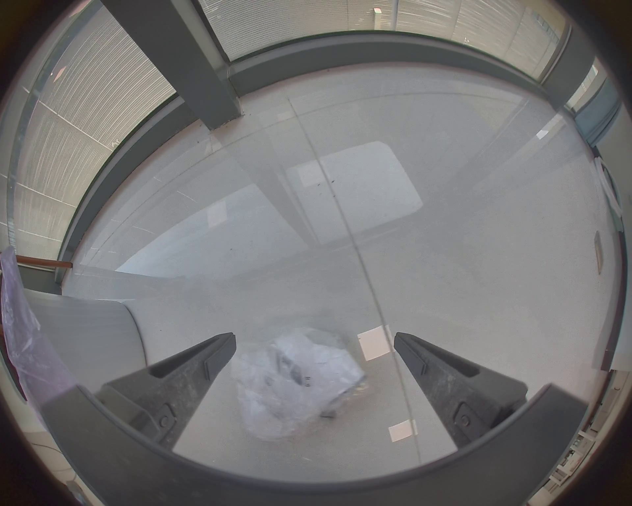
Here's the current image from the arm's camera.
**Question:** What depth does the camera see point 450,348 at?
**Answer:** 14.8 centimetres

